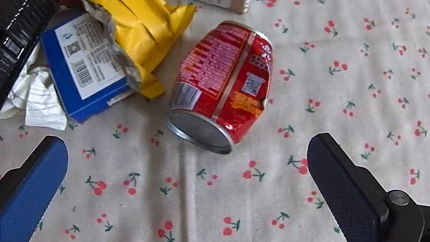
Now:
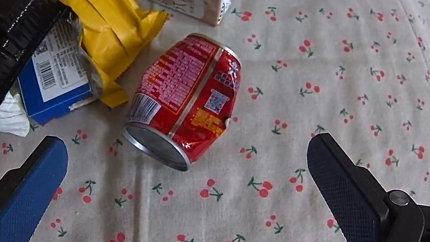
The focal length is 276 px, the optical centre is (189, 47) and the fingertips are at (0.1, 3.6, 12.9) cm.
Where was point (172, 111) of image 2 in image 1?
[212, 96]
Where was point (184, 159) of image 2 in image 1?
[228, 141]
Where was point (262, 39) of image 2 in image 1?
[288, 23]
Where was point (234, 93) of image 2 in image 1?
[268, 75]
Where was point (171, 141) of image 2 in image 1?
[215, 123]
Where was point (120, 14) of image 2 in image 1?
[150, 9]
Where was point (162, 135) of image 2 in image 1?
[206, 119]
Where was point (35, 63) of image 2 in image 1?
[69, 63]
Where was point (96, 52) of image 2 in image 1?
[130, 48]
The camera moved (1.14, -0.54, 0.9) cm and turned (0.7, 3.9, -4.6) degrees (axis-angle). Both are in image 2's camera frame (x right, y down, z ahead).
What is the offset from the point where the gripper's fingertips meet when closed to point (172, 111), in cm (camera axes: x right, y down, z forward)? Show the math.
Same point in image 1: (212, 96)
Lens distortion: too large to triangulate
Depth by eye ≈ 17.0 cm
Right of the camera ≈ -1.1 cm
Down from the camera ≈ 4.1 cm
Offset = (right, down, depth) - fingertips = (-1.1, 4.1, 17.0) - (0.1, 3.6, 12.9) = (-1.2, 0.5, 4.1) cm
If I closed now, would that point be between the fingertips? no
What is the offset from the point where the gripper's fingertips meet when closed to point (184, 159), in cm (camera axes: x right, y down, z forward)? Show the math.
Same point in image 1: (228, 141)
Lens distortion: too large to triangulate
Depth by eye ≈ 16.3 cm
Right of the camera ≈ -0.3 cm
Down from the camera ≈ 7.0 cm
Offset = (right, down, depth) - fingertips = (-0.3, 7.0, 16.3) - (0.1, 3.6, 12.9) = (-0.4, 3.4, 3.4) cm
If I closed now, would that point be between the fingertips? no
